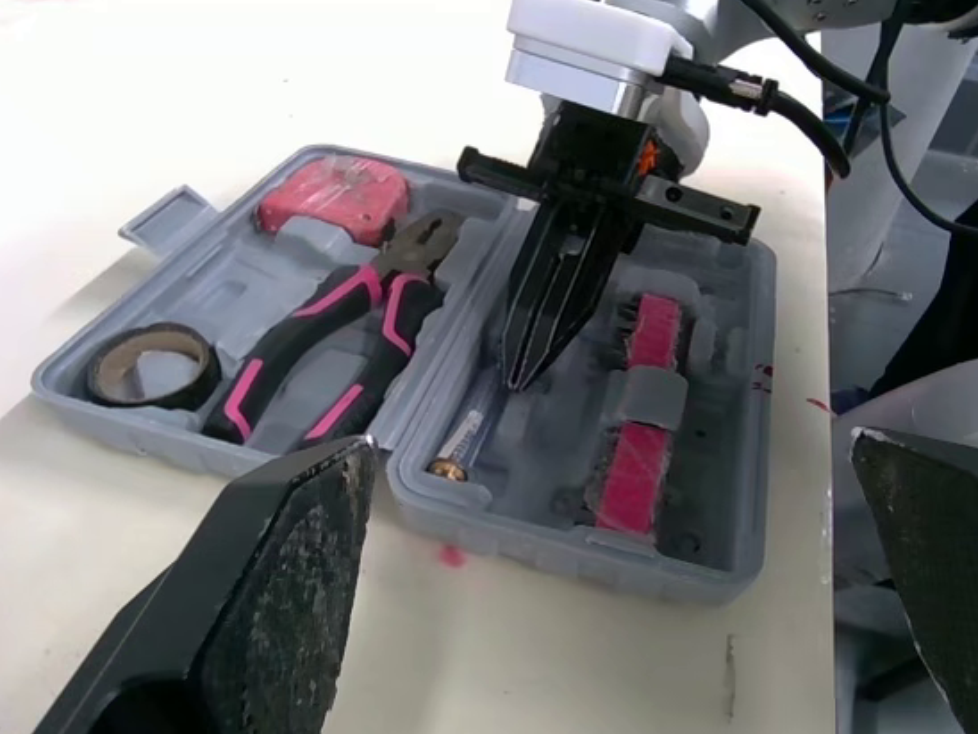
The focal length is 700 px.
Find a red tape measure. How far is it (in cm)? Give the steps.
Location: (331, 197)
Edge pixels: (275, 189), (407, 207)
Apparent size = sqrt((407 - 275)^2 + (207 - 189)^2) = 133 px
Actual size ≈ 6.0 cm
Depth = focal length * actual size / apparent size = 700 * 6.0 / 133 = 31.6 cm
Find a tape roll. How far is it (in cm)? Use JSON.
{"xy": [109, 375], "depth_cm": 22.7}
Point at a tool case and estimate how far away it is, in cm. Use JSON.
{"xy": [568, 559], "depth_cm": 20.2}
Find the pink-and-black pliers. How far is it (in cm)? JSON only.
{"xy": [352, 308], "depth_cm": 26.7}
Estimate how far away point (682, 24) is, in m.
0.240
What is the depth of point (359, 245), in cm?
30.4
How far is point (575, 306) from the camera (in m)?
0.251
